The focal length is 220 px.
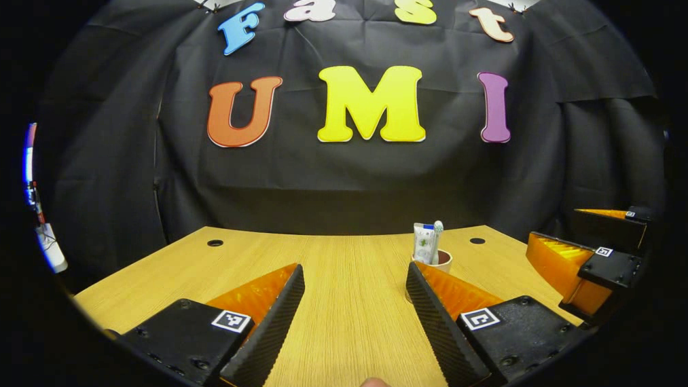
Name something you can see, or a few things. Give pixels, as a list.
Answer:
- toothpaste (424, 243)

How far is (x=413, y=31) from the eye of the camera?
0.43 meters

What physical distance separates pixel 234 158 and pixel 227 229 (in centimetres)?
25.2

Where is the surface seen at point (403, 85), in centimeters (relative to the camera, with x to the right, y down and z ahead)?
(15.2, -32.1, 48.9)

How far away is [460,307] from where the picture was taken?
3.41 inches

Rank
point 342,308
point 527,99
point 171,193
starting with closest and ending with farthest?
point 342,308 < point 527,99 < point 171,193

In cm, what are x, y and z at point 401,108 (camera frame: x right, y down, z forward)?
(14.7, -24.8, 50.4)

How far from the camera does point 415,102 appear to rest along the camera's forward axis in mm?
499

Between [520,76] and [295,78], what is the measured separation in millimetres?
696

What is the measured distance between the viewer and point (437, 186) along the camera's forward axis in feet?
1.81

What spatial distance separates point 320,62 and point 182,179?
0.60 metres

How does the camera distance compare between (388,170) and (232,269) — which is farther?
(388,170)

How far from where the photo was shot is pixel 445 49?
0.43 m

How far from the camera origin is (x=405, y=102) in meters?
0.50

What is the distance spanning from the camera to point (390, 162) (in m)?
0.54

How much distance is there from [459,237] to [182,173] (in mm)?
874

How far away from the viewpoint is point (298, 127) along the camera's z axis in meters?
0.54
